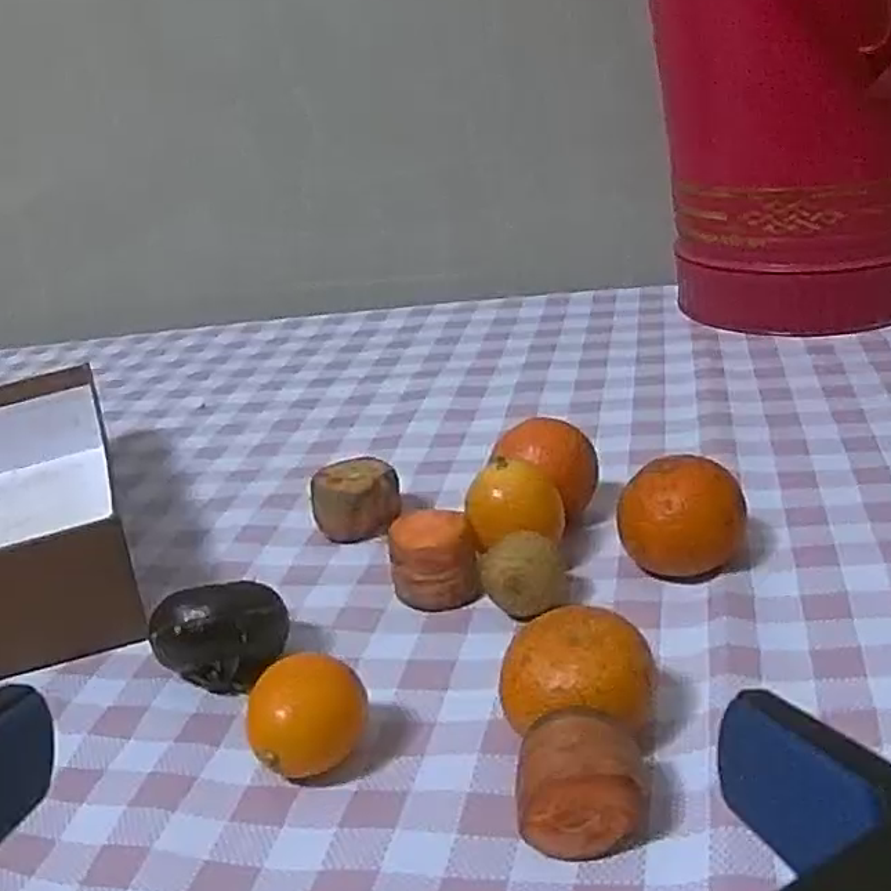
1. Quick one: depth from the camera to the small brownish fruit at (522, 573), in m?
0.303 m
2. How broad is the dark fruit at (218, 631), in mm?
42 mm
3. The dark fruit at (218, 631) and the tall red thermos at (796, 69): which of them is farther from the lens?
the tall red thermos
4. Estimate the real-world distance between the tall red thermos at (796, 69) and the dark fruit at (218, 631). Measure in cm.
38.7 cm
